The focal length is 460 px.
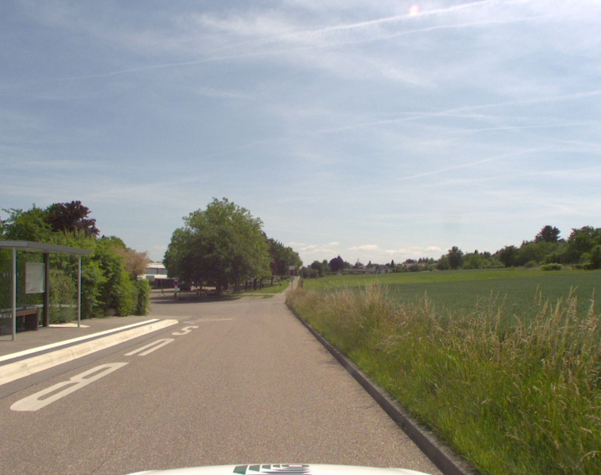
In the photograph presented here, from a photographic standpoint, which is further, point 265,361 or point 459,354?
point 265,361

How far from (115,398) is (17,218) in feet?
173

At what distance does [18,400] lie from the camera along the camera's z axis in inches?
235

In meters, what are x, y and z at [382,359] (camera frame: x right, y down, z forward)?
(1.26, 1.92, 7.28)

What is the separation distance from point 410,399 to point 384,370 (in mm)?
1531

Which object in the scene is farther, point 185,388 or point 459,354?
point 185,388

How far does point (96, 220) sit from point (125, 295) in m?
42.6

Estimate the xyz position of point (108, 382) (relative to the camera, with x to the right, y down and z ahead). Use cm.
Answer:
(-325, 239, 735)

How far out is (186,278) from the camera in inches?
2680

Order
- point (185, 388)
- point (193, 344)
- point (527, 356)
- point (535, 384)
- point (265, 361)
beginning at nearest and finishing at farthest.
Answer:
point (535, 384), point (527, 356), point (185, 388), point (265, 361), point (193, 344)

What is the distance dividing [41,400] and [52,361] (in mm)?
3479

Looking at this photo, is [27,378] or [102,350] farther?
[102,350]

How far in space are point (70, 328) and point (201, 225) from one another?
65.4 metres

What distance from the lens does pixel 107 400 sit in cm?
608

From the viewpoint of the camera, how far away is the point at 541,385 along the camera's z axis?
3433 mm

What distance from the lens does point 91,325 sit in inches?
622

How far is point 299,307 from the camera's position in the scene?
25574mm

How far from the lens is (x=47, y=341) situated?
35.9ft

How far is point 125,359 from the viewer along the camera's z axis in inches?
385

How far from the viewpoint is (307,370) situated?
8.43 m

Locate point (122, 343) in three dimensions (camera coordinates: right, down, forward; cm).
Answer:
(-515, 301, 1275)

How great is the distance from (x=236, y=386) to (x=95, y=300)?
594 inches

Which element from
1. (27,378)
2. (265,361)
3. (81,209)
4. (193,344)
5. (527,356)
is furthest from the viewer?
(81,209)
